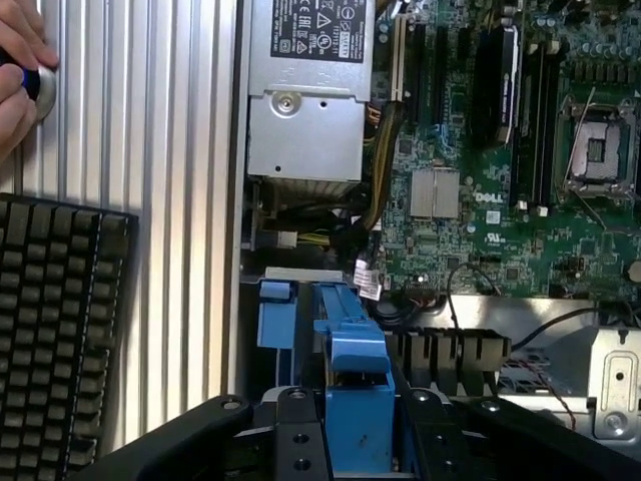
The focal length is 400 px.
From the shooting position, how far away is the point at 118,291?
36.0 cm

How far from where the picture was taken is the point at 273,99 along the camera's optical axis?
214 millimetres

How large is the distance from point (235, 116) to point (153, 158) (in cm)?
20.7

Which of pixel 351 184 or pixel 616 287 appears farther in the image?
pixel 616 287

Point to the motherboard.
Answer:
(501,200)

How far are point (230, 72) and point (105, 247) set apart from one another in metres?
0.20

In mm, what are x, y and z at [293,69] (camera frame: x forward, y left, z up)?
(213, 14, 95)

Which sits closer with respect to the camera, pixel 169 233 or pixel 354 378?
pixel 354 378

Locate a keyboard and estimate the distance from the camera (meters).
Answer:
[55, 320], 0.348 meters

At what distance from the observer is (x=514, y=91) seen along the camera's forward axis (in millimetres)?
296

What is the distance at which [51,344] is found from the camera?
0.35m

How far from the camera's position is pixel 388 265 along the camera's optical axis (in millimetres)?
370

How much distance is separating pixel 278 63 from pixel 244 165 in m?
0.06

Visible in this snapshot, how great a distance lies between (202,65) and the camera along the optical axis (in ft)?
1.24

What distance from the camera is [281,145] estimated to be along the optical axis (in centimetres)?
21.6

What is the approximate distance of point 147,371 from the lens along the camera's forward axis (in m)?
0.39

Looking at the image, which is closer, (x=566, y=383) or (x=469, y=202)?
(x=566, y=383)

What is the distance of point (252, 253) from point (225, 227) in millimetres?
143

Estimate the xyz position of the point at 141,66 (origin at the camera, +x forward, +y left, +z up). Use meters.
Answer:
(0.375, 0.171, 0.171)
